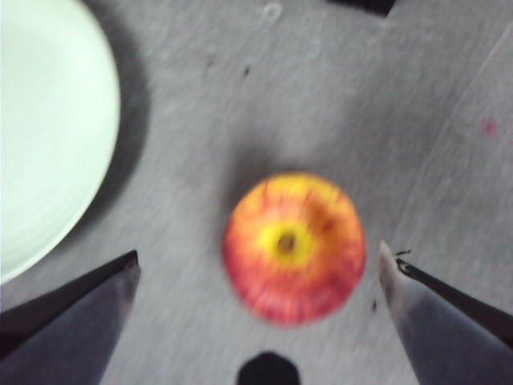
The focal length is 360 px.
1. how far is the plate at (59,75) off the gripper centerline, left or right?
Left by 13.1 cm
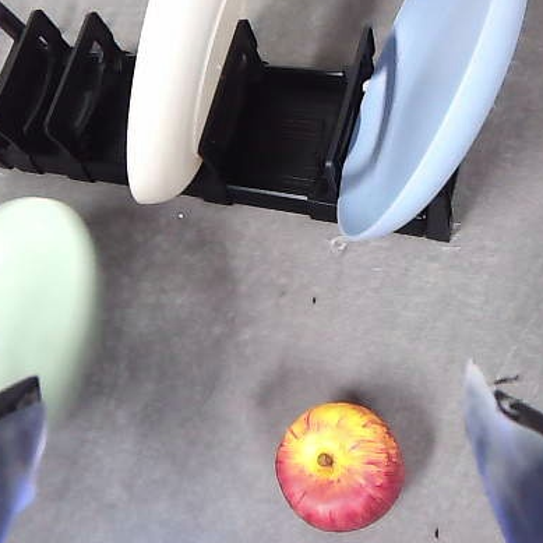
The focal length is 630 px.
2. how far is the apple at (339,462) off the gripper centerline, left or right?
Right by 4.5 cm
